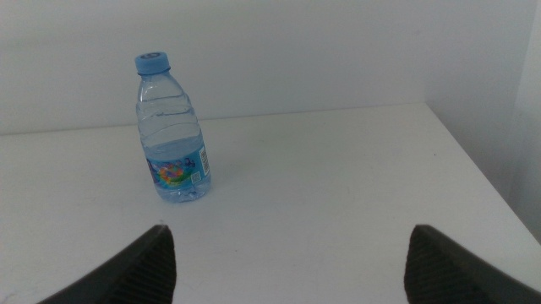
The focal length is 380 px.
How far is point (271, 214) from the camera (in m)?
0.413
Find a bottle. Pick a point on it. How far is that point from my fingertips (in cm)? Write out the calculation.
Where the fingertips would meet: at (291, 253), depth ~ 11.9 cm
Bottle: at (170, 130), depth ~ 40.8 cm
Ahead = object depth - fingertip depth = 40.8 - 11.9 = 28.9 cm
Right of the fingertips ~ -11.3 cm
Down from the fingertips ~ -5.4 cm
Total distance = sqrt(ahead**2 + right**2 + down**2) = sqrt(28.9**2 + (-11.3)**2 + (-5.4)**2) = 31.5 cm
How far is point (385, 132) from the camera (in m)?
0.559
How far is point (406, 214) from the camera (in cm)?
39.4
